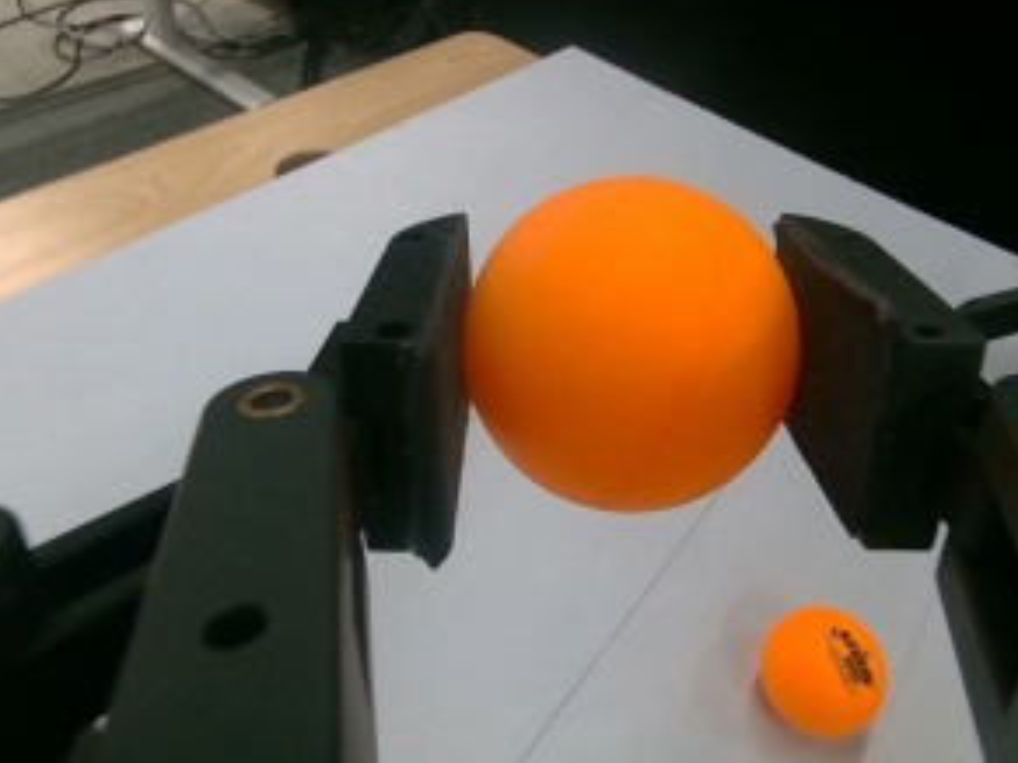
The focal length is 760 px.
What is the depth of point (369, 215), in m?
0.43
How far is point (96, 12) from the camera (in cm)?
195.2
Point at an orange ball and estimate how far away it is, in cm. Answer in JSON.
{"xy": [631, 327], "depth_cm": 9.4}
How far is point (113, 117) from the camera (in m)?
1.63
